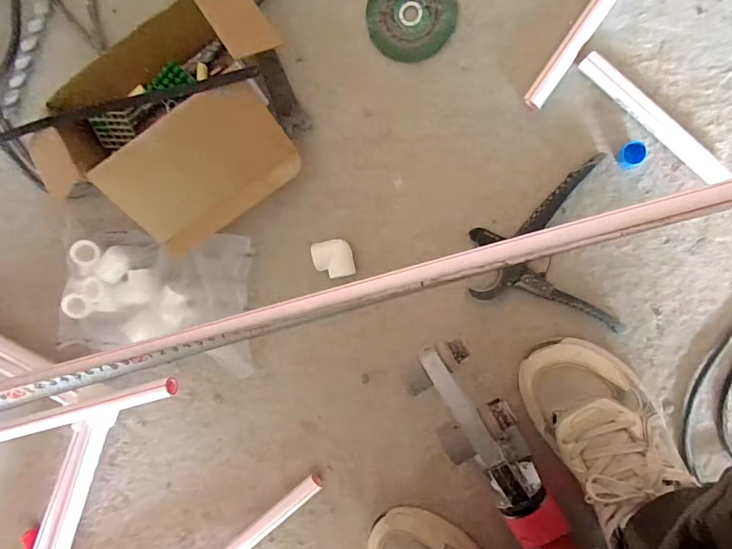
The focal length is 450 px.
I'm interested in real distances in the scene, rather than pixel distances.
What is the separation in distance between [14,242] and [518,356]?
640mm

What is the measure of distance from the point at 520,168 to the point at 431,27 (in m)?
0.174

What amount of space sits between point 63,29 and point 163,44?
0.535ft

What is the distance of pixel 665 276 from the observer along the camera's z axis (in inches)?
17.87

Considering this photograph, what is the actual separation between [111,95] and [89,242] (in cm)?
16.2

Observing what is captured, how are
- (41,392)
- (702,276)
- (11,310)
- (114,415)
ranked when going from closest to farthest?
(41,392), (702,276), (114,415), (11,310)

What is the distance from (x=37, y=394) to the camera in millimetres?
370

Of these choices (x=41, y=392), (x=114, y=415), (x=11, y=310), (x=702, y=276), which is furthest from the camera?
(x=11, y=310)

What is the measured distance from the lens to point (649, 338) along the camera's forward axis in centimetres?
45.7

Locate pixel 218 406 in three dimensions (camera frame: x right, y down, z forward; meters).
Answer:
(-0.177, 0.161, 0.543)

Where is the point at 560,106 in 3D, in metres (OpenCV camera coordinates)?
(0.205, -0.175, 0.471)

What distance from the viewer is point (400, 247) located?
19.49 inches

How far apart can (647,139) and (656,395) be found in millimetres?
270

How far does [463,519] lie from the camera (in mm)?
502

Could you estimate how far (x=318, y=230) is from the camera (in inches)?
19.98

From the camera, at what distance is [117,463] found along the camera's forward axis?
564 millimetres

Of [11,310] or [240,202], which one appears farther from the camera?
[11,310]

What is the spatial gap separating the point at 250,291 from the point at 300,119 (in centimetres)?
19.7

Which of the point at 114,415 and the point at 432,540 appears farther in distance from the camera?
the point at 114,415

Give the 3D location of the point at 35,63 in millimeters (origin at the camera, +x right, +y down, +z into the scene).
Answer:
(-387, -246, 570)

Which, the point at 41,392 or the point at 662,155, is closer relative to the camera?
the point at 41,392

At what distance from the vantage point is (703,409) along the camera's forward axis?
446 mm

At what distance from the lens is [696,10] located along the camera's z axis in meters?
0.441
